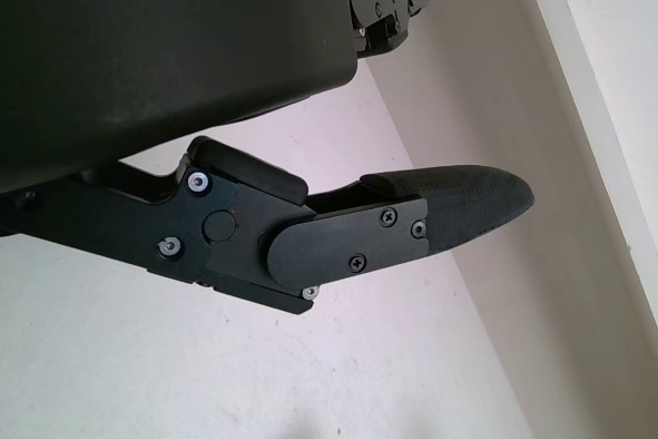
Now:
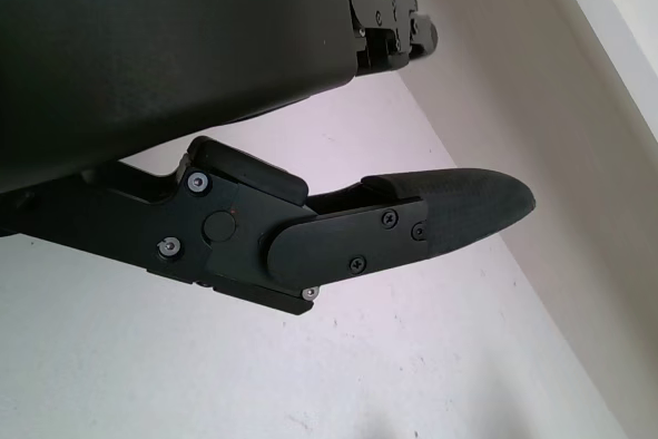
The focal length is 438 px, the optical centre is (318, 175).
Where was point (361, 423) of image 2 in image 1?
[288, 419]
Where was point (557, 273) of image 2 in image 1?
[497, 286]
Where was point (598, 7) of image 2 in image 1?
[567, 42]
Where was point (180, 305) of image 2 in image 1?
[129, 299]
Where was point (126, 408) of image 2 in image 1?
[65, 394]
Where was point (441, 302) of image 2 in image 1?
[381, 308]
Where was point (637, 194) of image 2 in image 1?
[578, 221]
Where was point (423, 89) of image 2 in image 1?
[396, 96]
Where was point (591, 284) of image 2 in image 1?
[526, 300]
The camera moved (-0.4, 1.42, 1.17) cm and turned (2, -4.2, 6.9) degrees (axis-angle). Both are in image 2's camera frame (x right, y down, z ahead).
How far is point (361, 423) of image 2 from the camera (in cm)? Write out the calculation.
Same point in image 1: (288, 419)
Lens distortion: small
With the camera's turn undone = (288, 419) rotated by (-2, 4.2, -6.9) degrees = (351, 439)
Shift in y = 439 - 423 = 16 px
Pixels from centre = 439 - 175 = 264 px
Depth = (focal length * move down - pixels from centre * move ahead) / shift = (438 * 1.42 - 264 * 1.17) / 16 = (621.96 - 308.88) / 16 = 313.08 / 16 = 19.6 cm
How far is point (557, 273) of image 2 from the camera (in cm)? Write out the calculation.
Same point in image 1: (497, 286)
Lens distortion: small
With the camera's turn undone = (497, 286) rotated by (-2, 4.2, -6.9) degrees = (551, 281)
Shift in y = 281 - 273 = 8 px, too small to triangulate
Estimated depth ≈ 63.2 cm
